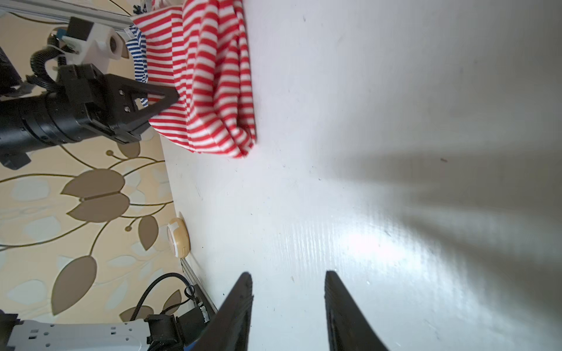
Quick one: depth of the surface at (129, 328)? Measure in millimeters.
407 mm.

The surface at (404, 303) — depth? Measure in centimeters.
The surface at (404, 303) sits about 11.0 cm away.

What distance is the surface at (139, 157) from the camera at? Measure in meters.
Around 0.662 m.

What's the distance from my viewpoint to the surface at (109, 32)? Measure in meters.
It's 0.277 m away.

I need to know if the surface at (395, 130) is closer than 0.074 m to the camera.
no

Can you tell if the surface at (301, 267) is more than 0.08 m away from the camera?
yes

